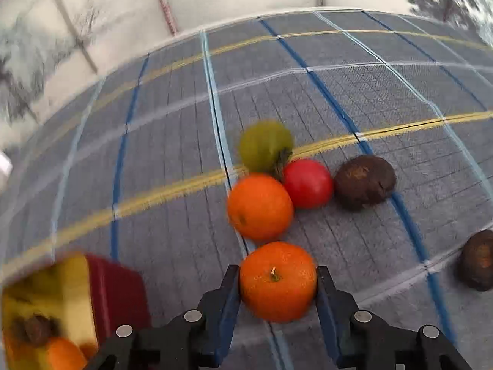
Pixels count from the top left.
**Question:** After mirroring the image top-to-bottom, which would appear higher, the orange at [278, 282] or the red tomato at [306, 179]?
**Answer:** the orange

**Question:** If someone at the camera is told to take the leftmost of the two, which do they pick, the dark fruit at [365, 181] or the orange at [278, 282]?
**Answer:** the orange

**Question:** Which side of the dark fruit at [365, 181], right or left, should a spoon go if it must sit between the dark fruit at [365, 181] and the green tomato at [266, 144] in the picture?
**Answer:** left

